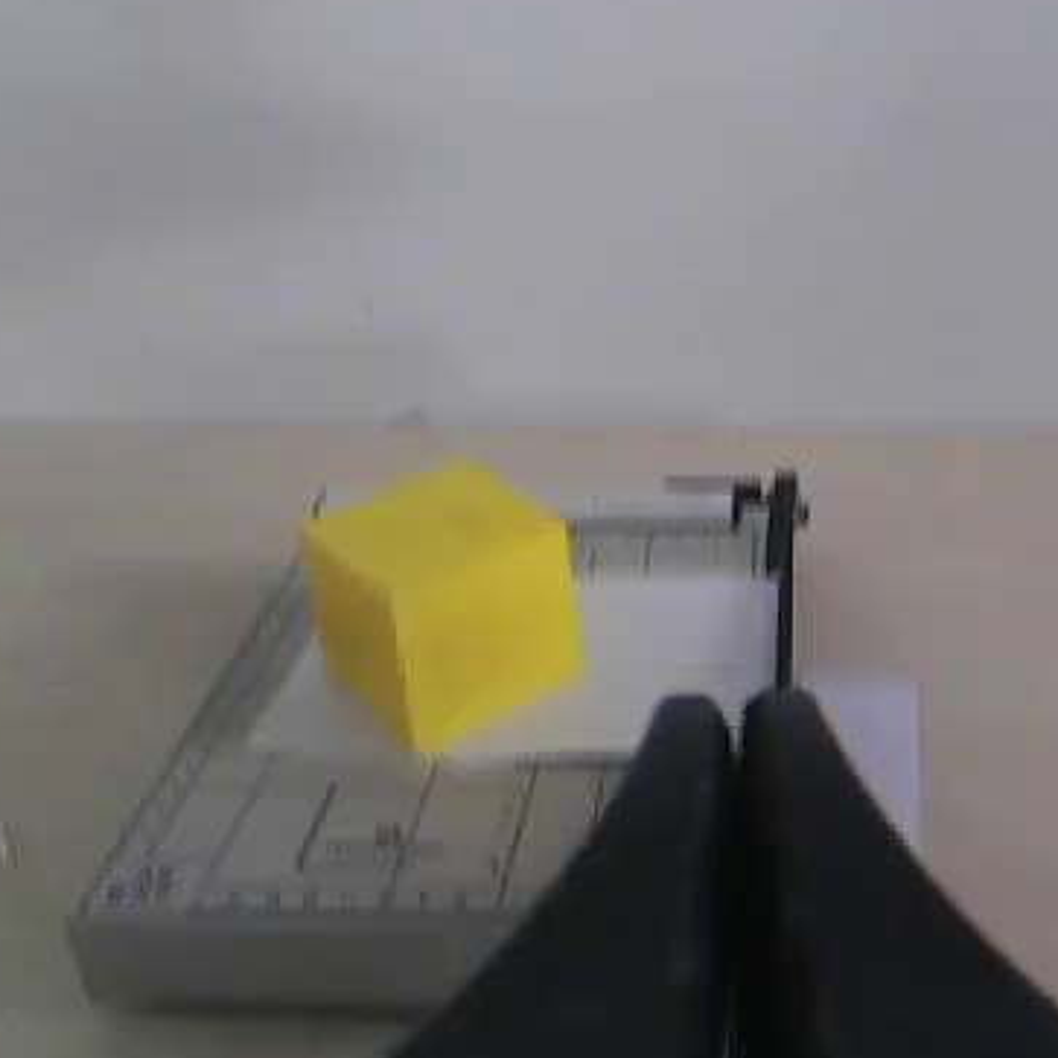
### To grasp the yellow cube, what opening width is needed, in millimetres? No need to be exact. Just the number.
88

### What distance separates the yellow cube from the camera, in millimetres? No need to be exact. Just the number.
420

